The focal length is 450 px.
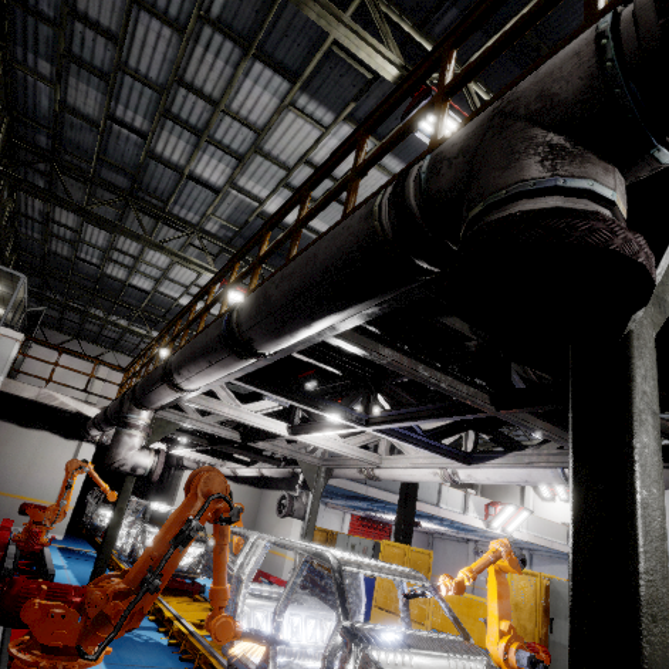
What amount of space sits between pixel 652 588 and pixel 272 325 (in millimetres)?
2399

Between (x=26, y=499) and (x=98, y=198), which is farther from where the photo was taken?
(x=26, y=499)

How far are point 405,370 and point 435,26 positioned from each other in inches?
231

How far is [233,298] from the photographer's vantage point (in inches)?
510

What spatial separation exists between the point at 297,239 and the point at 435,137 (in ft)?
6.56

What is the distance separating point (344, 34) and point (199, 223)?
734 cm

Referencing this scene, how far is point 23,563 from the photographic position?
343 inches

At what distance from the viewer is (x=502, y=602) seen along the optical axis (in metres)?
6.20

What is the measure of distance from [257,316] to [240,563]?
379cm

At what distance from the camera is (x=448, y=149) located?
6.14ft

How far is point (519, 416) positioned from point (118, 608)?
3905 mm

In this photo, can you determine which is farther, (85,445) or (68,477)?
(85,445)

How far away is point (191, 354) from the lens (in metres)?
4.43

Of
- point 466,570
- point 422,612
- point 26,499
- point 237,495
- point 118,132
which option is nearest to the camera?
point 466,570

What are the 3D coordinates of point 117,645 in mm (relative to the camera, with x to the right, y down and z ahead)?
(-3015, 4304, 5807)

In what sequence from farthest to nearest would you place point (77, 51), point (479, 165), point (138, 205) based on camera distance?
point (138, 205)
point (77, 51)
point (479, 165)

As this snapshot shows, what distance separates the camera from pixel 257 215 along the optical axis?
38.1 feet

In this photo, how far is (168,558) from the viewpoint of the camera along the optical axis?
344 cm

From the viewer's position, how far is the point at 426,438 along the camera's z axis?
256 inches

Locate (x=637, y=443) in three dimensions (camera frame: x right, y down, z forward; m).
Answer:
(0.90, 0.33, 1.44)

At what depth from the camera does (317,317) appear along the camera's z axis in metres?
2.84

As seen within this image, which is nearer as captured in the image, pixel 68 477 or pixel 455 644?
pixel 455 644

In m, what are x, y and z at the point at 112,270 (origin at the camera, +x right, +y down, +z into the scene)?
(-8.06, -2.30, 15.96)
